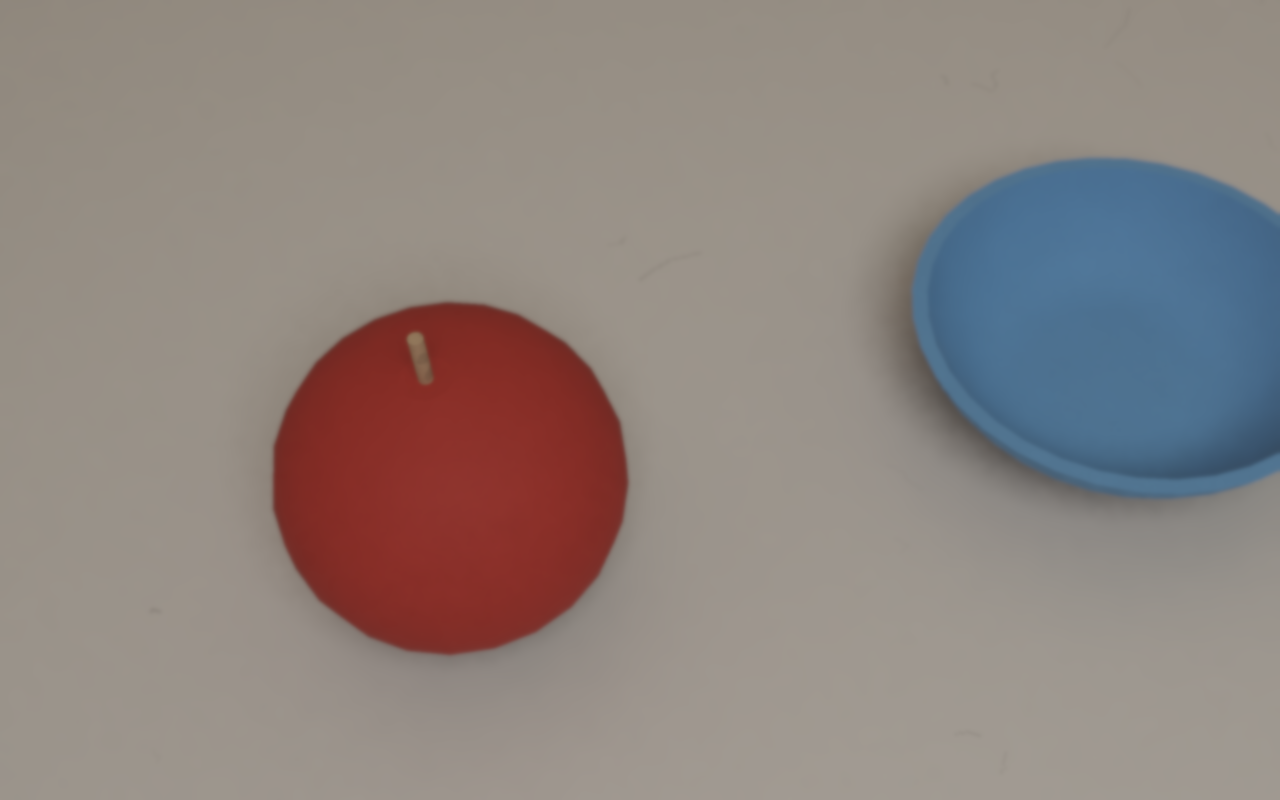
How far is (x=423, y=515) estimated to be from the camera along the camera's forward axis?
226 mm

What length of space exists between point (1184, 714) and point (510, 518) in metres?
0.124

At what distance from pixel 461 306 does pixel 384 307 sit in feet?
0.242

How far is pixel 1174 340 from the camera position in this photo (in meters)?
0.298

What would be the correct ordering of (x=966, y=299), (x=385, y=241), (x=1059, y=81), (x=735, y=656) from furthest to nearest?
(x=1059, y=81)
(x=385, y=241)
(x=966, y=299)
(x=735, y=656)

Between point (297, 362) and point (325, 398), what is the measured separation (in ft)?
0.252

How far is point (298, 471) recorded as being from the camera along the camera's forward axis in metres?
0.235

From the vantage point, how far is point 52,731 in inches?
10.31

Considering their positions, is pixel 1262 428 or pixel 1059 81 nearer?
pixel 1262 428

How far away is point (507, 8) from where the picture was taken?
37.7 centimetres

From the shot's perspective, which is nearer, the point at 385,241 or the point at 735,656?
the point at 735,656

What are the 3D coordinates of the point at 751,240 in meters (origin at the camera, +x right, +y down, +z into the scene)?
(0.025, -0.036, 0.325)

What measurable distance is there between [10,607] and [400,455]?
0.102m

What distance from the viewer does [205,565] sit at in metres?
0.281

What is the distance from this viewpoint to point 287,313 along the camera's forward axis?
12.55 inches

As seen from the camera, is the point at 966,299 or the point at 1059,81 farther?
the point at 1059,81

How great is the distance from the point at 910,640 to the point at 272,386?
14.1 cm

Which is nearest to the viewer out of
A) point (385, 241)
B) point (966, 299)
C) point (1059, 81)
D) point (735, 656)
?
point (735, 656)

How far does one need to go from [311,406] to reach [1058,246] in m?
0.162

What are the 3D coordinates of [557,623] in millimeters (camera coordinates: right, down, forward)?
(-15, 41, 270)

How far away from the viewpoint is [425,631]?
23.8cm

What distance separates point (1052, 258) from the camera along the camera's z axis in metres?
0.307

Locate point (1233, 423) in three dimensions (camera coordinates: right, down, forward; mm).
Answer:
(116, 5, 283)
